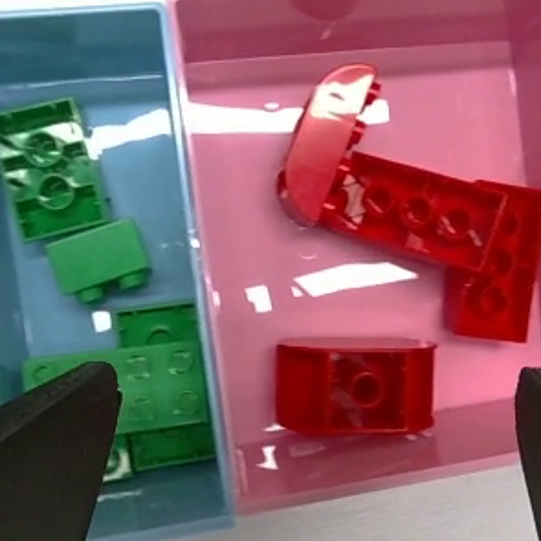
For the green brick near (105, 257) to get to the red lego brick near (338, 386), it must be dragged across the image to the right.
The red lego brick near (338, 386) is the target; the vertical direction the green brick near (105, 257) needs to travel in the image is down.
